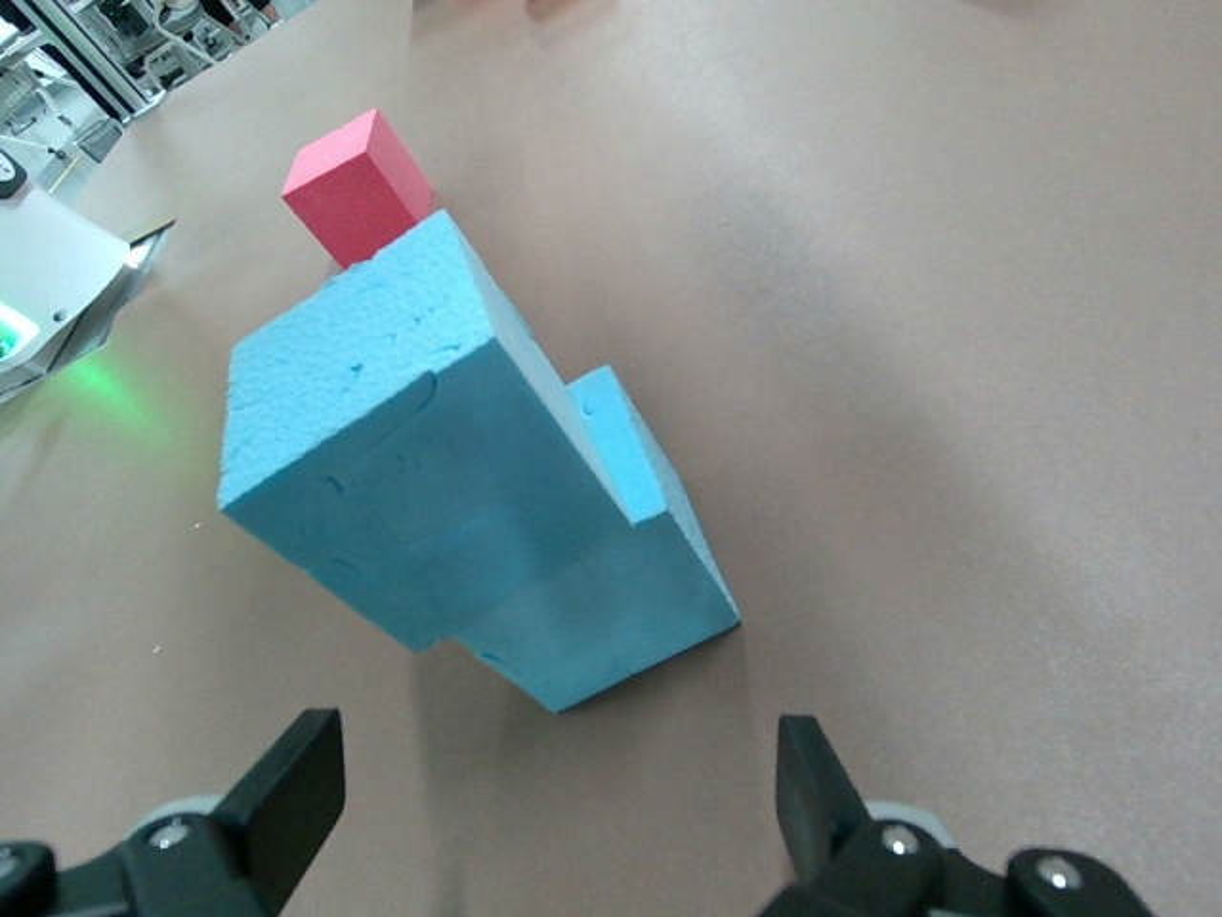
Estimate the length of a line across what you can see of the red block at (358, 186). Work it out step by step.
Real size ≈ 7.7 cm
Edges: (307, 224), (407, 151)
Size in the image = √((407 - 307)² + (224 - 151)²) = 124 px
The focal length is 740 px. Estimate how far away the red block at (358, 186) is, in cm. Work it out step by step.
Depth = focal length · real size / size in the image = 740 · 7.7 / 124 = 46.0 cm
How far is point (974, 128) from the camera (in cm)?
30.0
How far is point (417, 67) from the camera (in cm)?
66.5
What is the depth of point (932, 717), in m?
0.175
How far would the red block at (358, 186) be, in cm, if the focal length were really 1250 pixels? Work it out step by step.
Depth = focal length · real size / size in the image = 1250 · 7.7 / 124 = 77.6 cm
